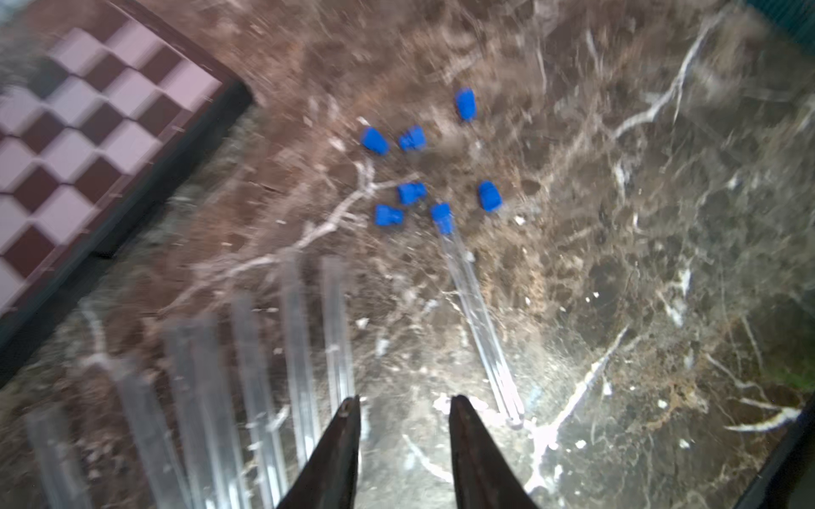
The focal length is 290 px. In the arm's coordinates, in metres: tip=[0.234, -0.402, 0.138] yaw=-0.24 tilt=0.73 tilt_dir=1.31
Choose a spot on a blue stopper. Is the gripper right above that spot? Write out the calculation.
Blue stopper: at (375, 142)
Where the gripper would land: (399, 362)
Error right in the picture ≈ -0.019 m
Error up in the picture ≈ 0.167 m
Picture right, in the arm's axes = (cos(yaw), sin(yaw)) = (cos(-0.24), sin(-0.24)) = (0.971, -0.238)
Picture up, in the arm's axes = (-sin(yaw), cos(yaw)) = (0.238, 0.971)
Move = error right × picture right + error up × picture up = -0.019 × (0.971, -0.238) + 0.167 × (0.238, 0.971) = (0.021, 0.167) m
New position = tip + move = (0.234, -0.402) + (0.021, 0.167) = (0.255, -0.235) m
Length of the move = √(0.021² + 0.167²) = 0.168 m
Lined up (within 0.02 m)? 0.168 ≥ 0.02, so no
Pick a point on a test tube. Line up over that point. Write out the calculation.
Test tube: at (273, 483)
Where the gripper would land: (399, 362)
Error right in the picture ≈ -0.087 m
Error up in the picture ≈ -0.073 m
Picture right, in the arm's axes = (cos(yaw), sin(yaw)) = (cos(-0.24), sin(-0.24)) = (0.971, -0.238)
Picture up, in the arm's axes = (-sin(yaw), cos(yaw)) = (0.238, 0.971)
Move = error right × picture right + error up × picture up = -0.087 × (0.971, -0.238) + (-0.073) × (0.238, 0.971) = (-0.102, -0.050) m
New position = tip + move = (0.234, -0.402) + (-0.102, -0.050) = (0.132, -0.452) m
Length of the move = √((-0.102)² + (-0.050)²) = 0.114 m
Lined up before moving (within 0.02 m)? 0.114 ≥ 0.02, so no
